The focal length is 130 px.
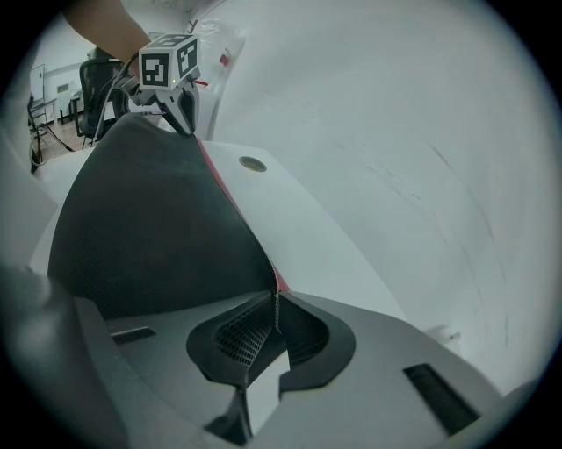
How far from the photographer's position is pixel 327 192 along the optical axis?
1.378ft

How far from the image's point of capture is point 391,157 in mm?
273

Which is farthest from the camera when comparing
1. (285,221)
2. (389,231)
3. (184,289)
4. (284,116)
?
(284,116)

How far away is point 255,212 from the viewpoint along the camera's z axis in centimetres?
19.6

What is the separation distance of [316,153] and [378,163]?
199 millimetres

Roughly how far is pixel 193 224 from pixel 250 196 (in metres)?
0.11

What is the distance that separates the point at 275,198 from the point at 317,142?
0.997 feet

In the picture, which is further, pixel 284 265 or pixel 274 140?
pixel 274 140

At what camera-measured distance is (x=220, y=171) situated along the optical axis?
8.78 inches

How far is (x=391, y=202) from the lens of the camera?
0.30m

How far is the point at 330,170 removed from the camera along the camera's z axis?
393mm

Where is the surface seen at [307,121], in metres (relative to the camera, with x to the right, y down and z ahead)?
(0.101, -0.359, 0.390)

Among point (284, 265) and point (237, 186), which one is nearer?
point (284, 265)

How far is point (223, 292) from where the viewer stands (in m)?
0.11

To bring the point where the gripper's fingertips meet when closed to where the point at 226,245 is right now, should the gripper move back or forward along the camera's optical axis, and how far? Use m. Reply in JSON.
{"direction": "forward", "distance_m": 0.023}

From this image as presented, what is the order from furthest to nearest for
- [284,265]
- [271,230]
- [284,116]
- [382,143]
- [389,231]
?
[284,116] > [389,231] > [382,143] > [271,230] > [284,265]

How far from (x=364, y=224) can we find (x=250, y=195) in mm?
348

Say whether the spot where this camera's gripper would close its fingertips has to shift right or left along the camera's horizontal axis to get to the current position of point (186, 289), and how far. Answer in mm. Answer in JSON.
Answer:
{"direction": "left", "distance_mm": 78}

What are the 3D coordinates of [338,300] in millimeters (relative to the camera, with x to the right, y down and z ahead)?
(82, 105, 158)

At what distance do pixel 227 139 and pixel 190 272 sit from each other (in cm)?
82.8

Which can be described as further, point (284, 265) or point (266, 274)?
point (284, 265)

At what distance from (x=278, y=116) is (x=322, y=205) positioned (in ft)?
1.32

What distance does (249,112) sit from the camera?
0.53m

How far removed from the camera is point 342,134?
33.8cm

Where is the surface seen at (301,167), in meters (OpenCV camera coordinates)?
(0.082, -0.207, 0.454)

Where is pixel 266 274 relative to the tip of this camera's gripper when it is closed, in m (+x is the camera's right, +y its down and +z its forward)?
(-0.005, -0.003, 0.021)

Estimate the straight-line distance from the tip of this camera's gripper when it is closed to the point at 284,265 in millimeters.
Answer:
54
